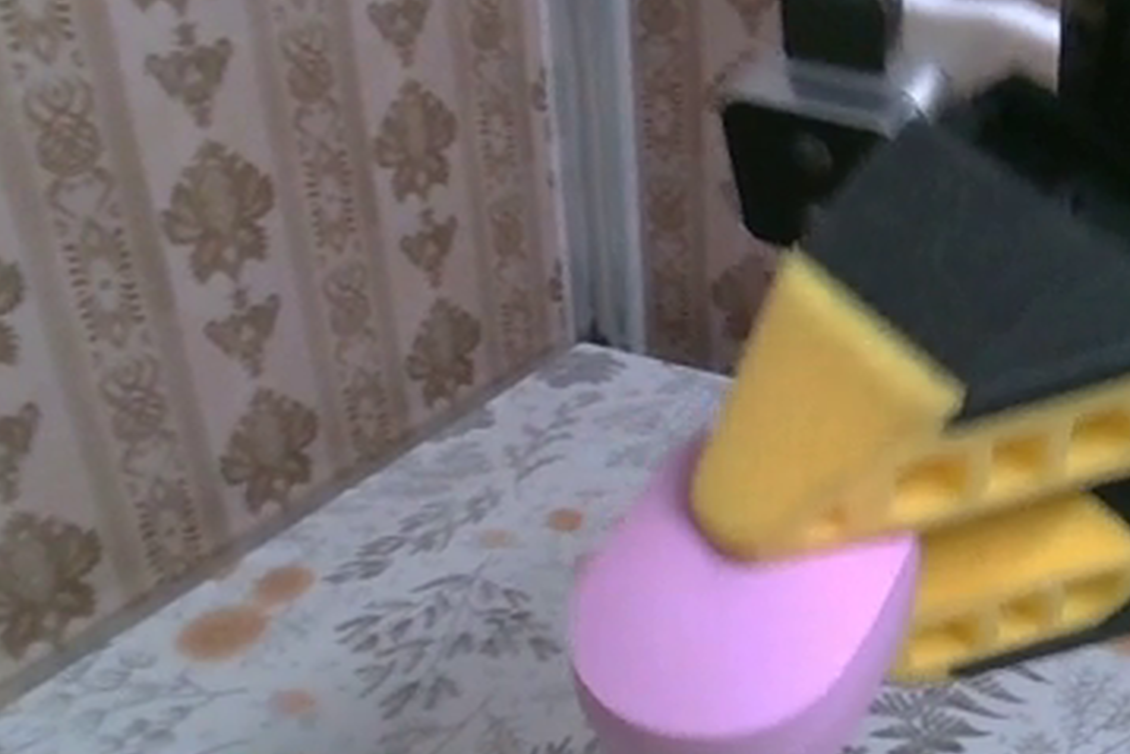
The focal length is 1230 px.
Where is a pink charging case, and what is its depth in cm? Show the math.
Position in the image: (727, 670)
Edge pixels: (578, 578), (868, 701)
Size in pixels = sqrt((868 - 578)^2 + (701 - 578)^2) = 315 px
Real size: about 4.3 cm
Depth = focal length * real size / size in pixels = 1230 * 4.3 / 315 = 16.8 cm
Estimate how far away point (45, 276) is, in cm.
54.4
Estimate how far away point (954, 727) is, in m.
0.49
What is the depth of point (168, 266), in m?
0.60
